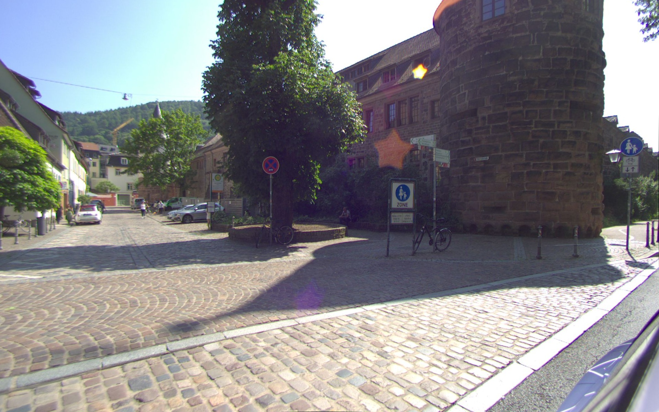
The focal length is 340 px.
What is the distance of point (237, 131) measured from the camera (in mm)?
14567

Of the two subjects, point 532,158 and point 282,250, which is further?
point 532,158

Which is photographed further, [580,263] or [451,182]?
[451,182]

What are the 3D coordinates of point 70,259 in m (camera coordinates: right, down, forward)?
(-6.47, 1.41, 8.65)

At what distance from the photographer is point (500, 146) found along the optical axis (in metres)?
15.2

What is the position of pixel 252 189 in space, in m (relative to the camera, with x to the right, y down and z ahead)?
(-3.13, -0.55, 14.65)

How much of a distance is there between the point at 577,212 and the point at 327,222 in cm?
1107

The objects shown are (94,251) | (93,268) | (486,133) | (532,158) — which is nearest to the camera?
(93,268)

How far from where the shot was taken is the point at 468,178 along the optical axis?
16.3 m

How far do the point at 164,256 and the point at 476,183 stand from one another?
14.1 m

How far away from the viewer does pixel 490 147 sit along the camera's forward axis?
15439 millimetres

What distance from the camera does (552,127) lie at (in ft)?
47.7

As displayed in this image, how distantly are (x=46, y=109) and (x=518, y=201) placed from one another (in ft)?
142

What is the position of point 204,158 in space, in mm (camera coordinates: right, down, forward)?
(-18961, -6576, 53372)

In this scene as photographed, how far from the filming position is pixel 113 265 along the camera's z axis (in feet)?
25.0

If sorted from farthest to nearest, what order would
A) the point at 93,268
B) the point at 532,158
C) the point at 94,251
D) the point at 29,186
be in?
the point at 29,186 > the point at 532,158 > the point at 94,251 > the point at 93,268

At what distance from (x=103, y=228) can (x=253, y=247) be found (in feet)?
58.8

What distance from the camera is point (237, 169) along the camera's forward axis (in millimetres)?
14442

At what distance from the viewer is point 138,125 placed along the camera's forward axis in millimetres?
52879

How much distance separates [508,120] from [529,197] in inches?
135

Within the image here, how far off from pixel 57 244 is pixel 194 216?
56.0 feet

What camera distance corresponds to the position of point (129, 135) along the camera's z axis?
5230 cm

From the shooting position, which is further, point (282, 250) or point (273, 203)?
point (273, 203)
